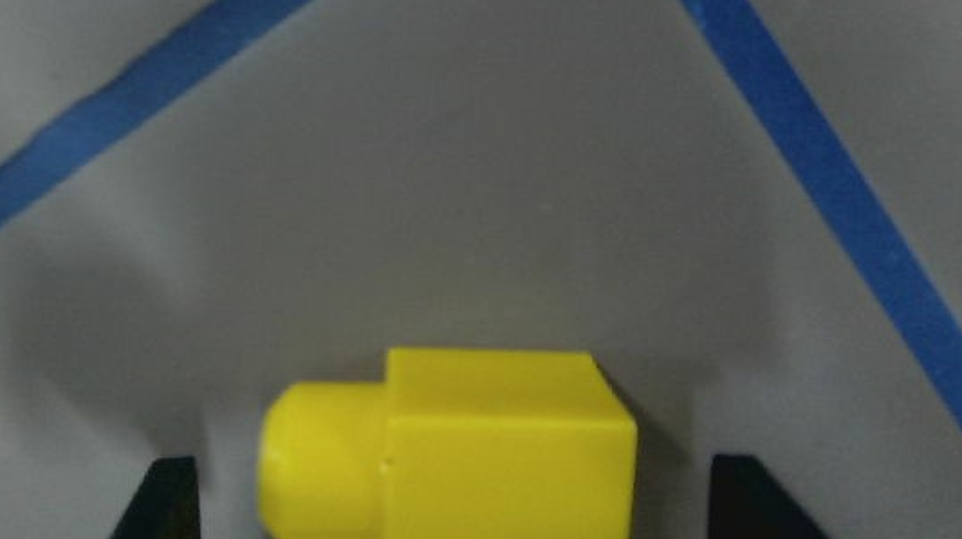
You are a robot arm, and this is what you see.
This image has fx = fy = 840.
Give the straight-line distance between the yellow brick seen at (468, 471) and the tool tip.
Around 3.5 centimetres.
